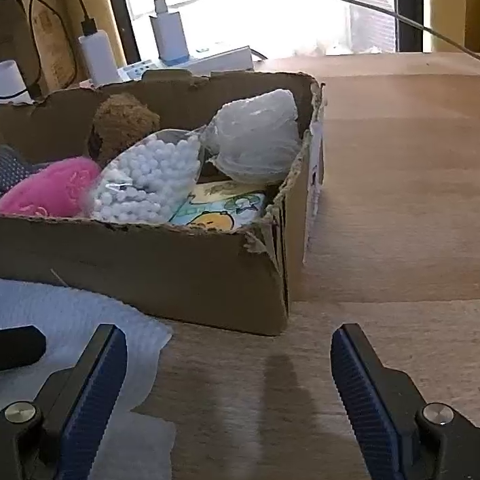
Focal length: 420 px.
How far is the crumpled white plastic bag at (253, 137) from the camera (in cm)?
18.7
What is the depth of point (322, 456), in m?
0.129
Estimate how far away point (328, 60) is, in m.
0.425
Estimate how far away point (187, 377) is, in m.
0.165
